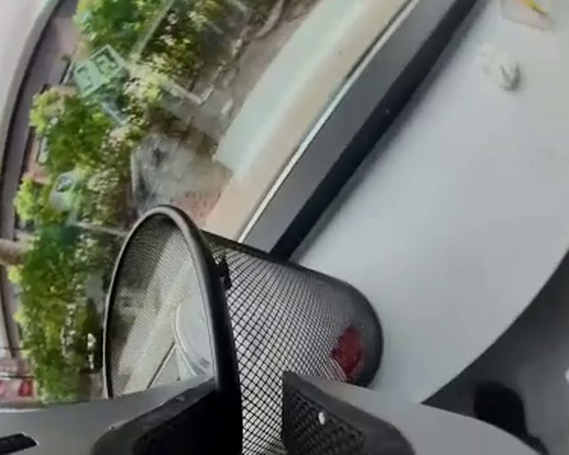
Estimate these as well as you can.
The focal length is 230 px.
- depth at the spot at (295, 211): 343 mm
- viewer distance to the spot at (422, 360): 220 mm
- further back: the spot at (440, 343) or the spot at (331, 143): the spot at (331, 143)
